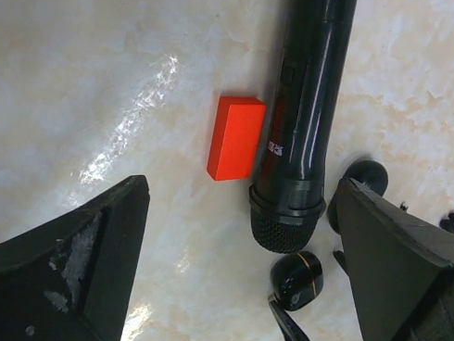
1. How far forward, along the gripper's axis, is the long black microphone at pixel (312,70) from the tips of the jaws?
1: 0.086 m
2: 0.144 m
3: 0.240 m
1: 0.086 m
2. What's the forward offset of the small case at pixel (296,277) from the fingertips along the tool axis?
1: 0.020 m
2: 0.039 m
2: 0.039 m
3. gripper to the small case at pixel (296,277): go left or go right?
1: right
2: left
1: right
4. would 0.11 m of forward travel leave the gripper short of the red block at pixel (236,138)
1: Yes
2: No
2: No
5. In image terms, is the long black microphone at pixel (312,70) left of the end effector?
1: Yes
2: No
2: No
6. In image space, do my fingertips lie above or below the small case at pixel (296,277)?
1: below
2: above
2: above
